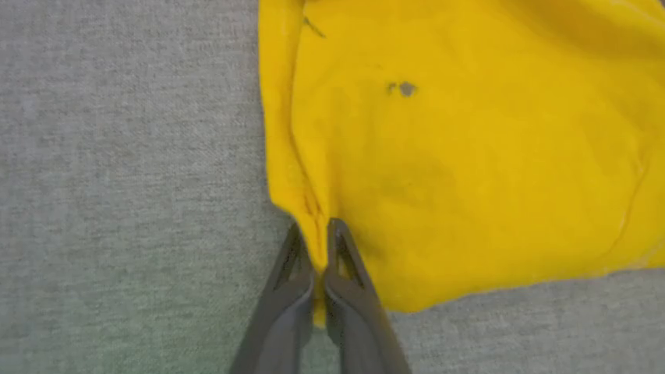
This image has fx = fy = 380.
1. what's the gap in depth from the spot at <380, 342> to the spot at <559, 146>
That's about 4.5 cm.
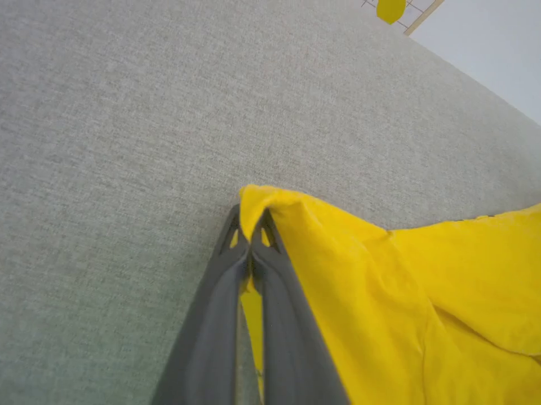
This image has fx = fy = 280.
2. what's the gap in depth from the spot at <74, 193> to the spot at <447, 322>
That's about 7.3 cm.
